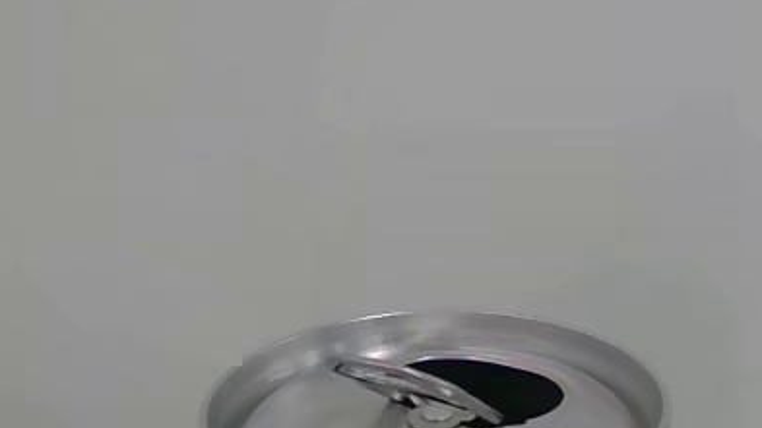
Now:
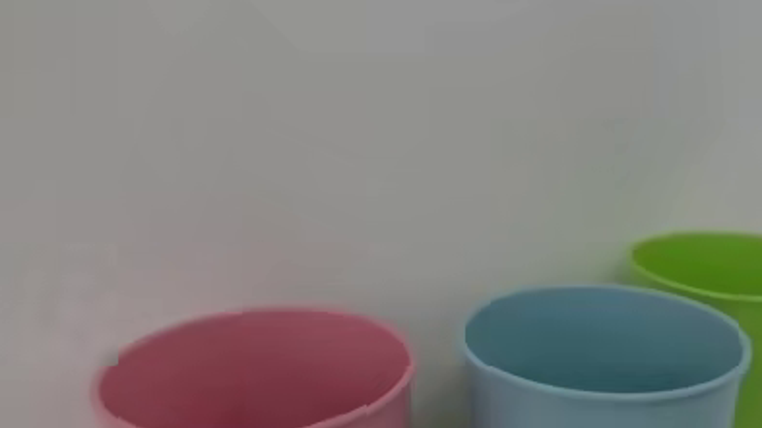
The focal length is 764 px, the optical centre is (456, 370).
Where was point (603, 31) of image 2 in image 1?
[602, 277]
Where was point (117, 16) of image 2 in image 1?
out of view
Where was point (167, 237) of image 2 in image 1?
out of view
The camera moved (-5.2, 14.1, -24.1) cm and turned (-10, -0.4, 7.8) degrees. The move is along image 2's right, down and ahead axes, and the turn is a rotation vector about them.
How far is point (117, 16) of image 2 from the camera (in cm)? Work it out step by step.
In image 1: out of view, so can't triangulate
Depth ~ 39.7 cm
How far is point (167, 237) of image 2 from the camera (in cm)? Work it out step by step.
In image 1: out of view, so can't triangulate
Depth ~ 44.9 cm
